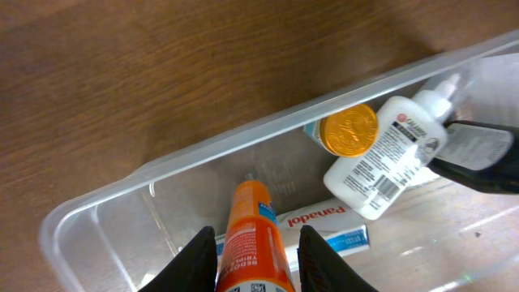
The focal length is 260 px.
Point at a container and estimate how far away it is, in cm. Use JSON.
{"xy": [443, 235], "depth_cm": 27.2}
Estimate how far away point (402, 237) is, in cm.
26.7
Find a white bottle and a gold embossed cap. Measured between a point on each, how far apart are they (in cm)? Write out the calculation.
White bottle: at (368, 178), depth ≈ 20.9 cm
Gold embossed cap: at (349, 129), depth ≈ 17.9 cm
Offset in the image plane ≈ 4.6 cm
Depth offset = 20.9 − 17.9 = 3.0 cm
Total distance = √(offset in the image plane² + depth offset²) = √(4.6² + 3.0²) = 5.5 cm
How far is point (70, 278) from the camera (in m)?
0.137
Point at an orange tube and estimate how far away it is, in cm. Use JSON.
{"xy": [255, 271], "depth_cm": 7.7}
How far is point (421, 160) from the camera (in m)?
0.211
